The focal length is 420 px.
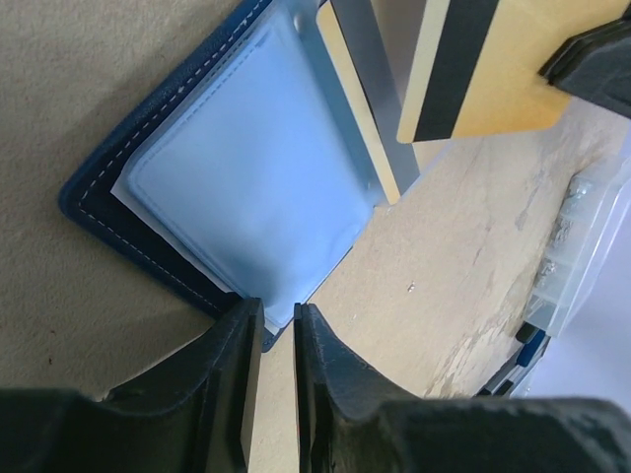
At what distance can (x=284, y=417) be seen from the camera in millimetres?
205

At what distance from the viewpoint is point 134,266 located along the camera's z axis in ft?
0.375

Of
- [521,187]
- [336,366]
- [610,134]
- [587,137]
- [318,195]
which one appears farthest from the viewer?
[610,134]

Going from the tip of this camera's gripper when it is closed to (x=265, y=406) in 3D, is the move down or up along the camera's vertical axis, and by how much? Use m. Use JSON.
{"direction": "down", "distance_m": 0.051}

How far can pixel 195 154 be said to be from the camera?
0.341ft

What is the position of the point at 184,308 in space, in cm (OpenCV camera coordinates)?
(-4.2, 2.3, 13.3)

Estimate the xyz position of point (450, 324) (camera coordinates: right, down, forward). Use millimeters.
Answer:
(107, 71, 343)

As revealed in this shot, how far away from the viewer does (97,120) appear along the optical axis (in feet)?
0.307

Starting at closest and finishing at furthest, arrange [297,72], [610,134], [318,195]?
[297,72], [318,195], [610,134]

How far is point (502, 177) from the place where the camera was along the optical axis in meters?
0.302

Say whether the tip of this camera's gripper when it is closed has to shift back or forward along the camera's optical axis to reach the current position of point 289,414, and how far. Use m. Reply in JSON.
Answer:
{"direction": "forward", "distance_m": 0.059}

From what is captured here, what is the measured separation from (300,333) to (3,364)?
0.072 metres

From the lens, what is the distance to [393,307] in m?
0.251

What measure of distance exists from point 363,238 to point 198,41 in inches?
4.59

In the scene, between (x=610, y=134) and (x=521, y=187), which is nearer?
(x=521, y=187)

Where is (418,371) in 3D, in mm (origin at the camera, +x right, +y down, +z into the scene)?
(79, 105, 329)

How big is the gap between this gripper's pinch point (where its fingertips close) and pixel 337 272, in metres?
0.050

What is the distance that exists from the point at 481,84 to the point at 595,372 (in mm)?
805

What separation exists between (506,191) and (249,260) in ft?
0.821

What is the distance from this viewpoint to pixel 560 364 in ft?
2.560

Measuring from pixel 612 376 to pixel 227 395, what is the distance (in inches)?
33.33

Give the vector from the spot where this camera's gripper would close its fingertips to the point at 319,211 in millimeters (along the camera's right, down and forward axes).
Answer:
(15, -34, 1)

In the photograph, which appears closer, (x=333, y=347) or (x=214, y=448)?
(x=214, y=448)

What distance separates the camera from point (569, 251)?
48.0 centimetres

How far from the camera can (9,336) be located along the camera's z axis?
9.6 cm

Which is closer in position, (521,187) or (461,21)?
(461,21)

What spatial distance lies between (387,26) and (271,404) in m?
0.160
